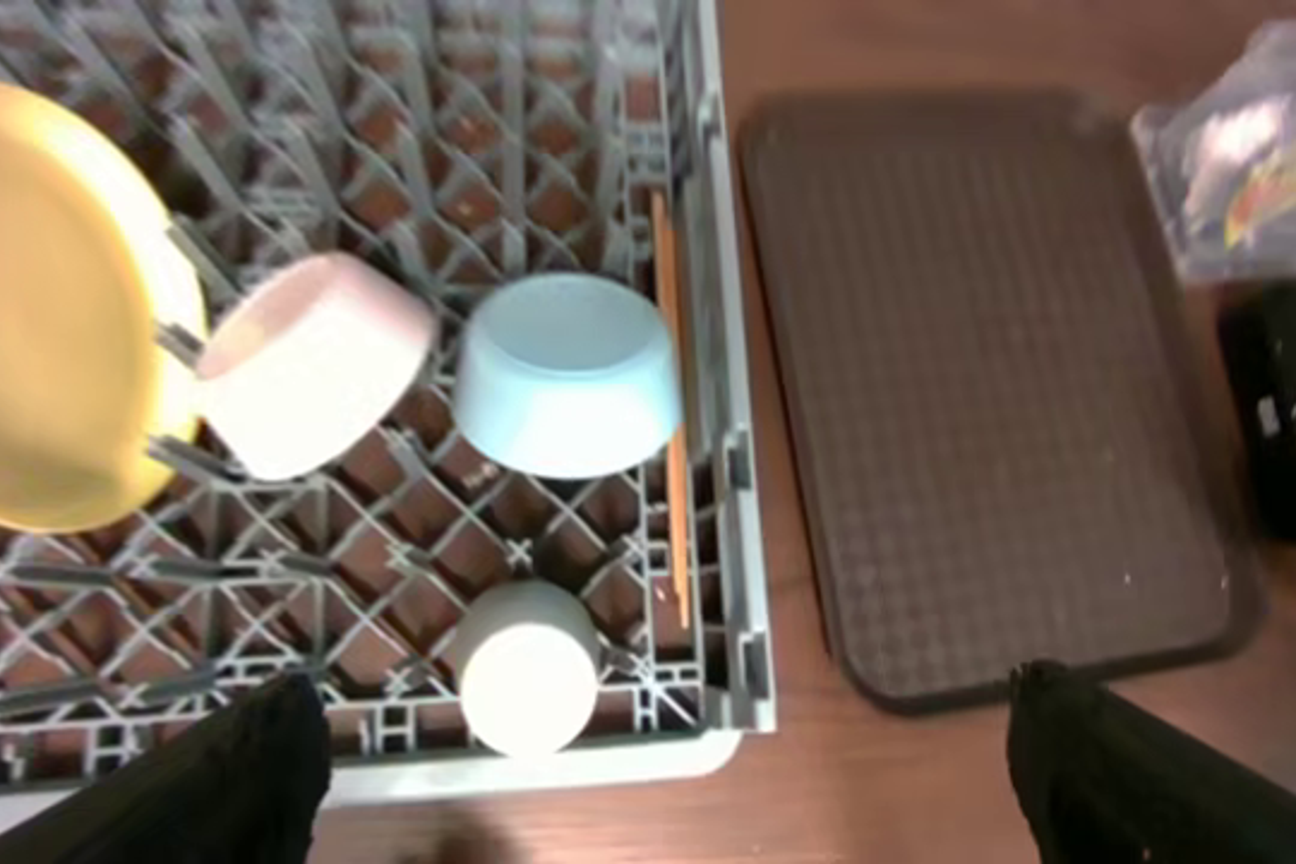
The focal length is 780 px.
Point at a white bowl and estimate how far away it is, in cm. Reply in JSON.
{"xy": [313, 363], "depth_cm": 33.7}
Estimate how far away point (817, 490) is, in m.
0.475
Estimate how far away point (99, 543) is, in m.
0.402
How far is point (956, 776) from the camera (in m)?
0.454
